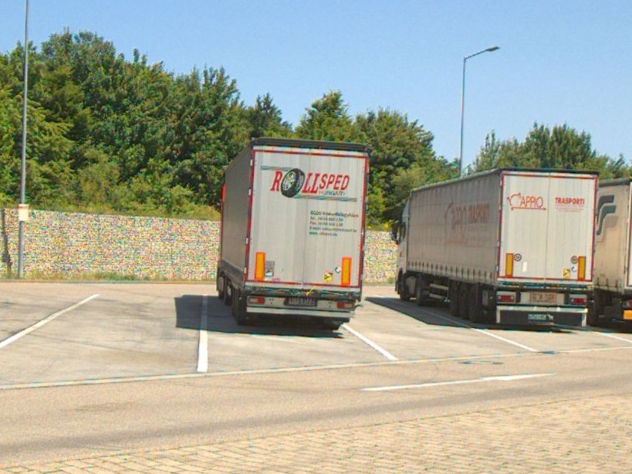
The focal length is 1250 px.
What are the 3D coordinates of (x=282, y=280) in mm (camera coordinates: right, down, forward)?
(-717, 895, 26752)

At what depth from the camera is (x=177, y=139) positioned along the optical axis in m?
59.7

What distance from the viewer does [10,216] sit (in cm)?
4791

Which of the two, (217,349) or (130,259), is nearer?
(217,349)

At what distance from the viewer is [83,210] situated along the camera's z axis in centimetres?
5274

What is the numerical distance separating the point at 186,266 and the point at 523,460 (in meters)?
45.7

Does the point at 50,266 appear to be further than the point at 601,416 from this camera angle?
Yes

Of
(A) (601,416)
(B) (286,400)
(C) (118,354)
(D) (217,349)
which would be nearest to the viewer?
(A) (601,416)

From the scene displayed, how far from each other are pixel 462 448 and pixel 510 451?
1.22ft

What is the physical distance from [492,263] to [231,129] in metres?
30.1

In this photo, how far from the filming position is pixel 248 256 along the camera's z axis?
86.1ft

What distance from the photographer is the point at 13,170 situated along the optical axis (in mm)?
51067

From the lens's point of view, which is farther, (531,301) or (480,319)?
(480,319)

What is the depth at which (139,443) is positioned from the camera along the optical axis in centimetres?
1061

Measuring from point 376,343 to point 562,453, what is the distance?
15.6 m

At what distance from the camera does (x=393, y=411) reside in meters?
13.7

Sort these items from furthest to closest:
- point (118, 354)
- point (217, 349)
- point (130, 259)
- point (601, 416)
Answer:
point (130, 259) → point (217, 349) → point (118, 354) → point (601, 416)

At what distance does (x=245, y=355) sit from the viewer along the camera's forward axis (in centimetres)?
2179

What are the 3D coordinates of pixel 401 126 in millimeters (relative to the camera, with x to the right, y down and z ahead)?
(4911, -6074, 72587)

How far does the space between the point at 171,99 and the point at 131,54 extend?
170 inches

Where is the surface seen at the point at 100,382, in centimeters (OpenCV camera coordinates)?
(-292, 188, 1672)

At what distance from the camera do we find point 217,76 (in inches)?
2449

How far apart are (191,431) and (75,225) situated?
132 feet
